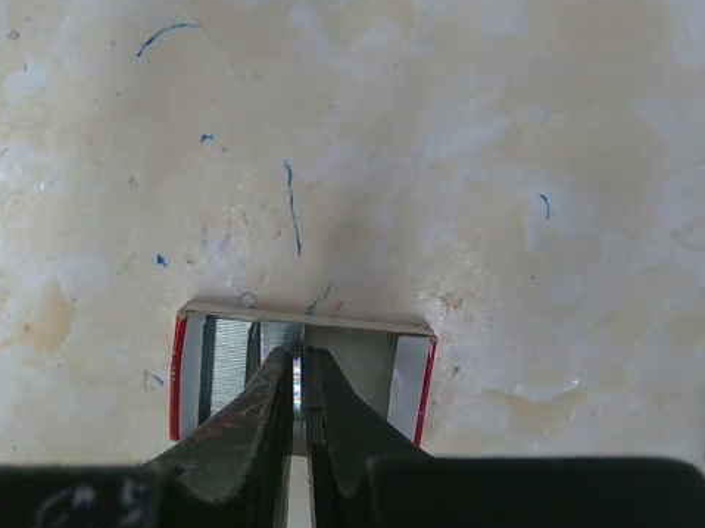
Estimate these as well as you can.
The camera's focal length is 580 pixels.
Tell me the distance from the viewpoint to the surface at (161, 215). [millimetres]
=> 153 mm
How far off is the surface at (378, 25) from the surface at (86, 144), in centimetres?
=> 8.3 cm
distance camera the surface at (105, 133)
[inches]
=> 5.9 in
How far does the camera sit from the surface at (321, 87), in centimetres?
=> 14.9 cm
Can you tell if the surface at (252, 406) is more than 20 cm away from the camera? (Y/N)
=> N
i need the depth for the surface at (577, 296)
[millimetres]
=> 158 mm
